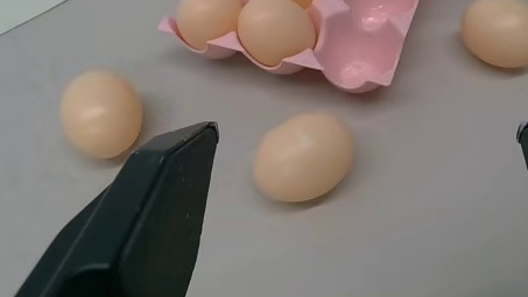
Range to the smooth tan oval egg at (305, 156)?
Approx. 19.6 centimeters
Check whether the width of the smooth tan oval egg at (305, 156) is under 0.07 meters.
Yes
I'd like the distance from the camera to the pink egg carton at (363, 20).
Approx. 26.8 centimeters
